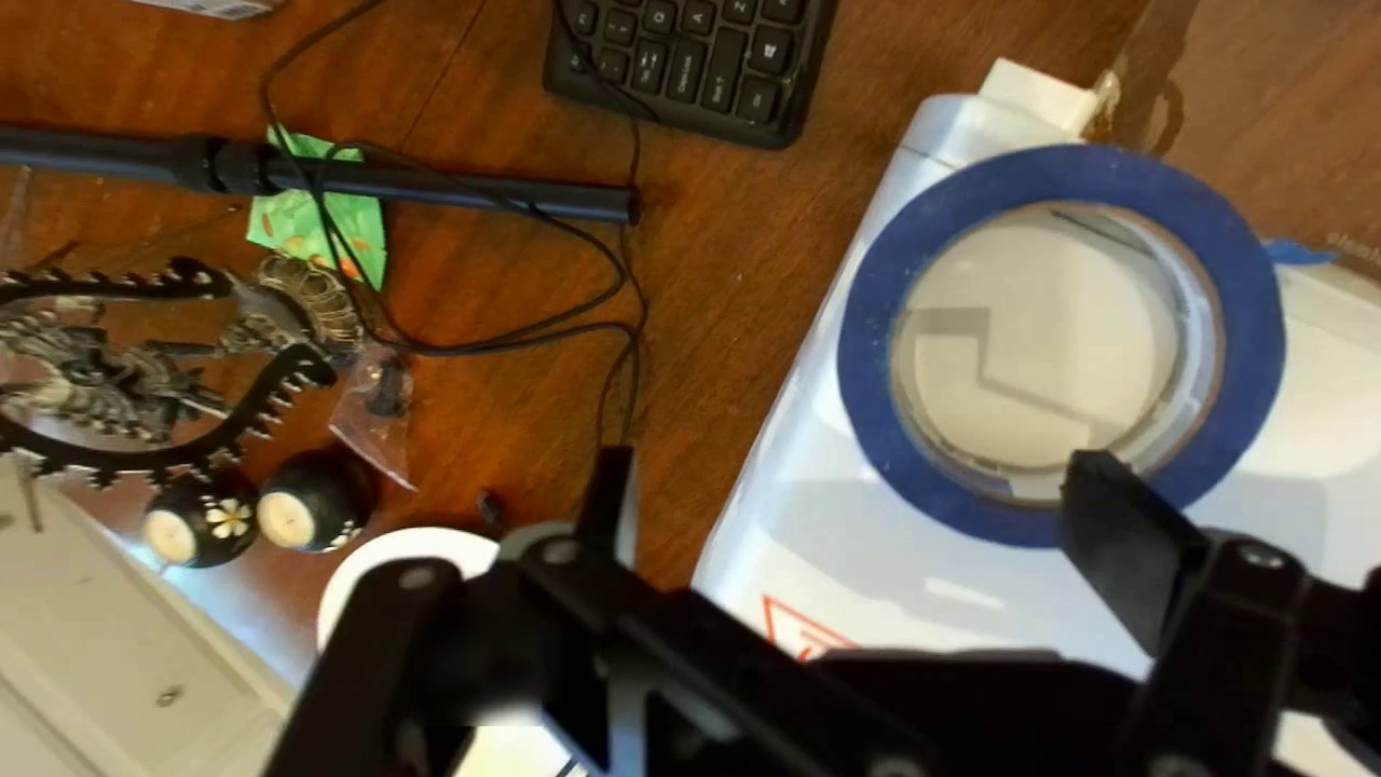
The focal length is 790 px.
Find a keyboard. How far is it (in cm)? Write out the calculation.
Pixel: (712, 60)
Endpoints: (544, 74), (817, 74)
Apparent size = 817 − 544 = 273 px
Physical size ≈ 14.1 cm
Distance from the camera = focal length × physical size / apparent size = 790 × 14.1 / 273 = 40.8 cm
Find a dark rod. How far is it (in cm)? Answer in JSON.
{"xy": [213, 165], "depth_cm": 44.9}
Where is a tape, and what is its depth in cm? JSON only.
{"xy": [1181, 451], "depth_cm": 21.0}
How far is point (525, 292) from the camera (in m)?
0.48
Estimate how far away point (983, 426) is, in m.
0.24
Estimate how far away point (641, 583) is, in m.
0.10
